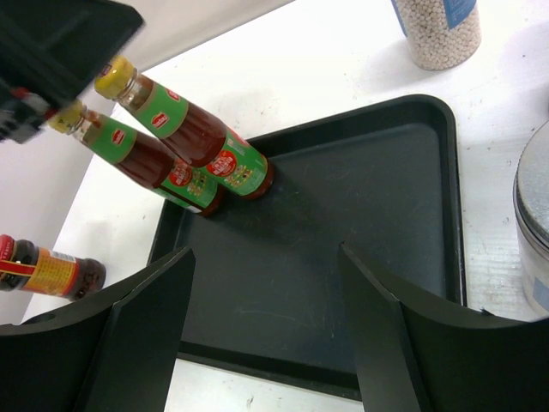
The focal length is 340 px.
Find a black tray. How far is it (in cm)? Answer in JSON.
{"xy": [343, 189], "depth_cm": 31.7}
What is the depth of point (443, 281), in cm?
23.8
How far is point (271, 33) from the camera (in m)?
0.50
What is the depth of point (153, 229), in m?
0.47
